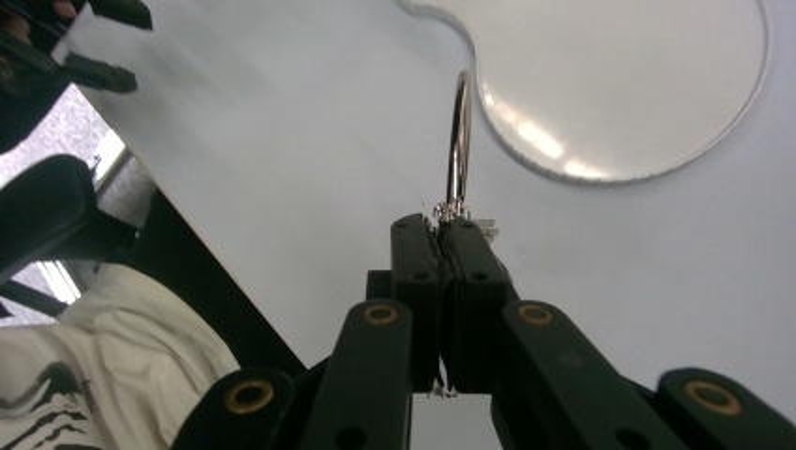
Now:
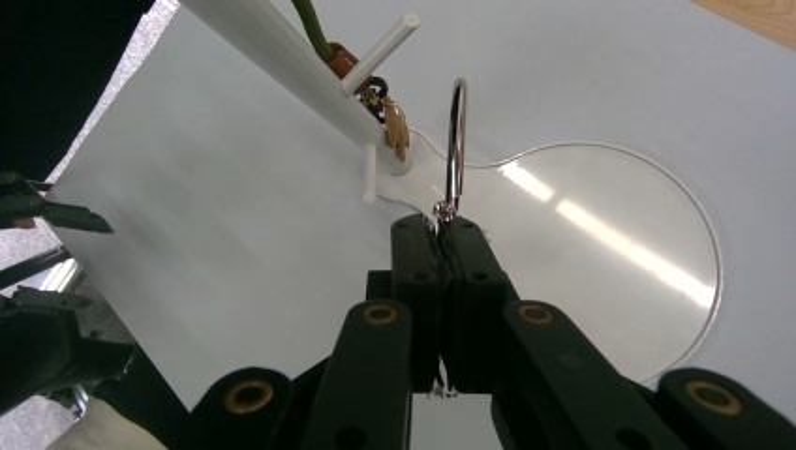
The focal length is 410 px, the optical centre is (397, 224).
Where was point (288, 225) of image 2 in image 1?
[311, 49]
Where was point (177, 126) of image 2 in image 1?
out of view
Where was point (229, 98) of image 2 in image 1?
out of view
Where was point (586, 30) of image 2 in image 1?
out of view
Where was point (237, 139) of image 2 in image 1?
out of view
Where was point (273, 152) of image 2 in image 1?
out of view
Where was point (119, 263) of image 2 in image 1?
[136, 102]
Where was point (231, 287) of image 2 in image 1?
[251, 115]
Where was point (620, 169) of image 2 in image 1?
out of view
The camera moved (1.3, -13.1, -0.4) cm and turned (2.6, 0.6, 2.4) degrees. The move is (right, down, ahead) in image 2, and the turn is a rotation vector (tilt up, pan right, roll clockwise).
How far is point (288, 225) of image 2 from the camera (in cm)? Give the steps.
Same point in image 1: (311, 49)
Lens distortion: small
Corrected for the turn = (311, 49) rotated by (-2.6, -0.6, -2.4) degrees = (301, 74)
Parallax in y = 74 - 225 = -151 px
Pixels from centre = 74 - 224 = -150 px
Depth = (focal length * move down - pixels from centre * move ahead) / parallax = (410 * (-13.1) - (-150) * (-0.4)) / (-151) = (-5371 - 60) / (-151) = -5431 / (-151) = 36.0 cm
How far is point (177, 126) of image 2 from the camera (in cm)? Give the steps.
Same point in image 1: out of view, so can't triangulate
Depth ~ 40.5 cm
